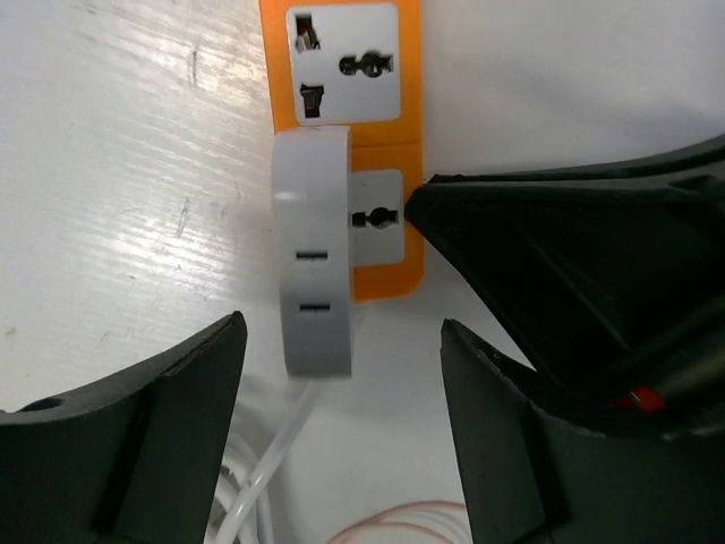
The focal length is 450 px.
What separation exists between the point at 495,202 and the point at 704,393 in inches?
2.68

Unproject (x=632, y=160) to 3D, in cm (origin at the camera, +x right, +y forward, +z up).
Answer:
(10.6, 17.2, 4.5)

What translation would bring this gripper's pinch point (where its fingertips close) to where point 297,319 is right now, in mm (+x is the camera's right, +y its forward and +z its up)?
(-10, -36, 6)

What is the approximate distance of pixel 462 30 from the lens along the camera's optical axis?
16.4cm

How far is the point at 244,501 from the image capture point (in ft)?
0.635

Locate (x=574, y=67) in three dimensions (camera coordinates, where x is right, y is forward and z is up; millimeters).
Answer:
(84, 172, 81)

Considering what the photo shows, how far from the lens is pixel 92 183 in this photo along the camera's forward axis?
168 mm

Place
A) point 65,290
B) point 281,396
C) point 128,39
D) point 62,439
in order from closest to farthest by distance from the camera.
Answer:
1. point 62,439
2. point 128,39
3. point 65,290
4. point 281,396

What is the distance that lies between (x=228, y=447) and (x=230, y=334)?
0.089 metres

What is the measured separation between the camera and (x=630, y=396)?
11.2cm

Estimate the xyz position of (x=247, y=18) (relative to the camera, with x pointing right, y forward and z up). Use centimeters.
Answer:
(-4.0, 15.5, 9.0)

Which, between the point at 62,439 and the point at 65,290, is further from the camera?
the point at 65,290

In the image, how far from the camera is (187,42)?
0.510ft

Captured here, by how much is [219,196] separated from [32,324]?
0.098 meters

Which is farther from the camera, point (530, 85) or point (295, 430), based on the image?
point (295, 430)

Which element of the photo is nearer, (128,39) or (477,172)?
(128,39)

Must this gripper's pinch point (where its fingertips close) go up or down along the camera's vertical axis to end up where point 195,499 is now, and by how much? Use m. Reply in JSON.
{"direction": "down", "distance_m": 0.036}

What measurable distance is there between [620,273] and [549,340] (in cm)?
2.8

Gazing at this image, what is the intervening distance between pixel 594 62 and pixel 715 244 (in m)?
0.105

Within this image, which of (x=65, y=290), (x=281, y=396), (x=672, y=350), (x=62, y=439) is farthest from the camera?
(x=281, y=396)

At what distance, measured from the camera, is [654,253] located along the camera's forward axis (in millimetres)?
108

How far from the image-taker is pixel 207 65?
0.521 feet

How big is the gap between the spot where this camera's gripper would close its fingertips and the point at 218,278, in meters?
0.068

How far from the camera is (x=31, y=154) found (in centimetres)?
16.3

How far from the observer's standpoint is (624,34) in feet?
0.558

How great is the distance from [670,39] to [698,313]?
5.20 inches

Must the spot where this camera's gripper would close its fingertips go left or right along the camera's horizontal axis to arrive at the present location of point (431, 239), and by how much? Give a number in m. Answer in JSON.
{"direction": "right", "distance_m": 0.029}
